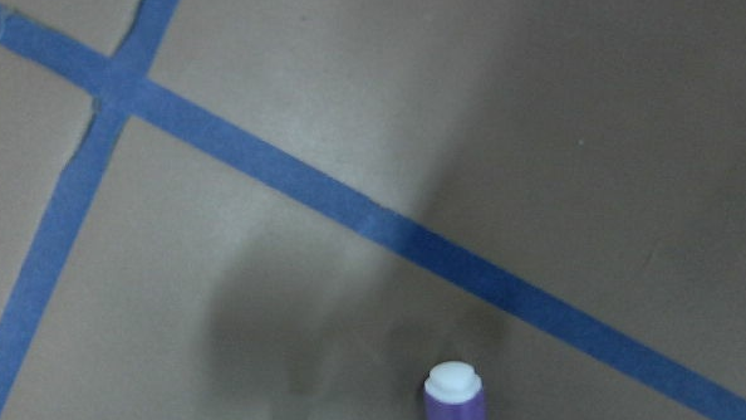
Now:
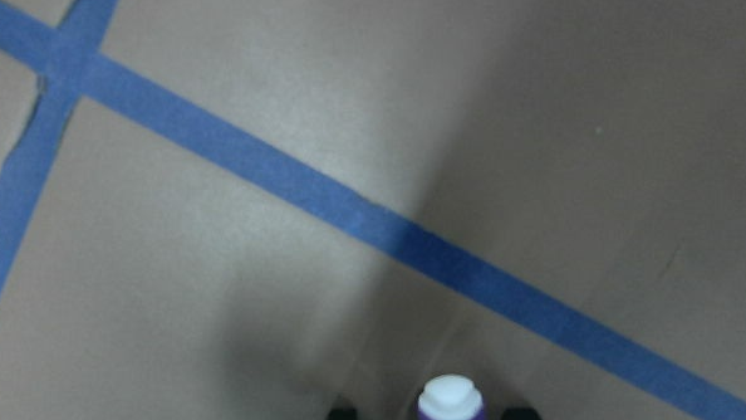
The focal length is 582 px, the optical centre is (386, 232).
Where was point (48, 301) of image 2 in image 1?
[96, 296]
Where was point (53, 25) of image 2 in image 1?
[107, 55]
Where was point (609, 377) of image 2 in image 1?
[596, 364]
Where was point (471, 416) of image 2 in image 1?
[473, 400]
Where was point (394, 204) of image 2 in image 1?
[403, 208]
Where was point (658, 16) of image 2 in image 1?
[631, 44]
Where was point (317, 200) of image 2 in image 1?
[334, 205]
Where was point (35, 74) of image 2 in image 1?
[91, 97]
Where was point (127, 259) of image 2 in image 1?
[167, 258]
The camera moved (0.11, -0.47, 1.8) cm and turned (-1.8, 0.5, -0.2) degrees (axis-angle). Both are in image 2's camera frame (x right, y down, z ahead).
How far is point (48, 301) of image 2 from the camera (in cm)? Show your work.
In image 1: (96, 296)
Lens distortion: small
With the camera's turn undone = (96, 296) rotated by (1.8, -0.5, 0.2) degrees = (90, 277)
Disparity in x = 90 − 48 = 42 px
Pixels from centre = 90 − 386 = -296 px
Depth = (focal length × move right − pixels from centre × move ahead) ÷ disparity = (582 × 0.11 − (-296) × 1.8) ÷ 42 = (64.02 − (-532.8)) ÷ 42 = 596.82 ÷ 42 = 14.2 cm
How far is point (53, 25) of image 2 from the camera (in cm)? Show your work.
In image 1: (107, 55)
Lens distortion: small
With the camera's turn undone = (107, 55) rotated by (1.8, -0.5, 0.2) degrees = (99, 33)
Disparity in x = 99 − 53 = 46 px
Pixels from centre = 99 − 386 = -287 px
Depth = (focal length × move right − pixels from centre × move ahead) ÷ disparity = (582 × 0.11 − (-287) × 1.8) ÷ 46 = (64.02 − (-516.6)) ÷ 46 = 580.62 ÷ 46 = 12.6 cm
